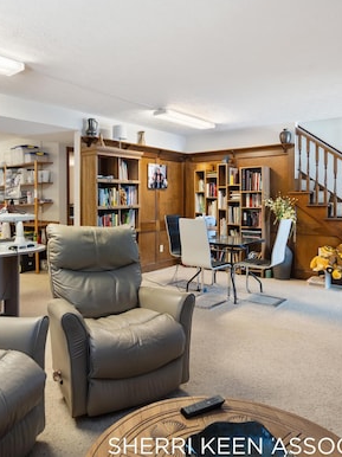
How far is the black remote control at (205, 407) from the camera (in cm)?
139.3
